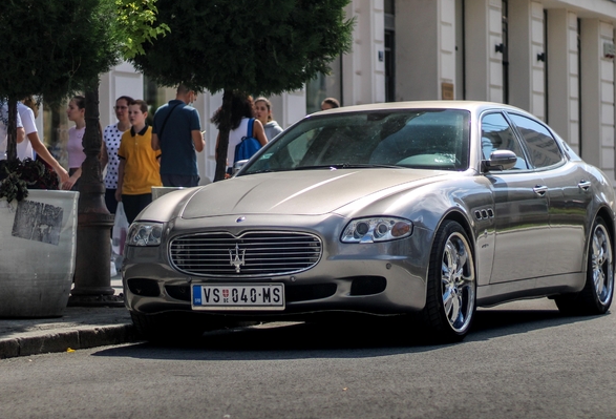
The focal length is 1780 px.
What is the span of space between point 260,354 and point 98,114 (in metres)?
4.88

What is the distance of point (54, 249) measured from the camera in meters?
12.2

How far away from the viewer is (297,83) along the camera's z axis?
16075mm

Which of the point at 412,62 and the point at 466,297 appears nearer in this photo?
the point at 466,297

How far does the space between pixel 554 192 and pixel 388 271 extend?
3037 millimetres

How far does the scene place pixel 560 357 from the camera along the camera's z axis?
9472 mm

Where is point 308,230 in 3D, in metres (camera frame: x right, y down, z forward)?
(0.00, 0.12, 9.87)

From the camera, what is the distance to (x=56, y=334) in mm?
10806

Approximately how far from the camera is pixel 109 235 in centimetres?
1429

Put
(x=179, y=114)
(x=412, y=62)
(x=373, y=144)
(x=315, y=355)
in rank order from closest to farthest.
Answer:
(x=315, y=355) < (x=373, y=144) < (x=179, y=114) < (x=412, y=62)

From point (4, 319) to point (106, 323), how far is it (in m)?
0.81

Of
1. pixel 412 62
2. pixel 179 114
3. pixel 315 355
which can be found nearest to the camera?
pixel 315 355

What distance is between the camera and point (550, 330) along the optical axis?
11736mm

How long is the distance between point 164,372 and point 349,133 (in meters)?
3.45

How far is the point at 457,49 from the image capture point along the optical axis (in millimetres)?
35867

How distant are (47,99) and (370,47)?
19271 millimetres

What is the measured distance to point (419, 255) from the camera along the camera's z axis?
10082mm

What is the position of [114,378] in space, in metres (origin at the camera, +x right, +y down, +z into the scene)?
(-0.94, 0.82, 8.71)

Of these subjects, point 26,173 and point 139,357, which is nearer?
point 139,357

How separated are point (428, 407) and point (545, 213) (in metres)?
5.35

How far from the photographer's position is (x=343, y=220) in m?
9.92

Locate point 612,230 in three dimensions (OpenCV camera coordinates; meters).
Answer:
(2.39, 0.17, 14.03)
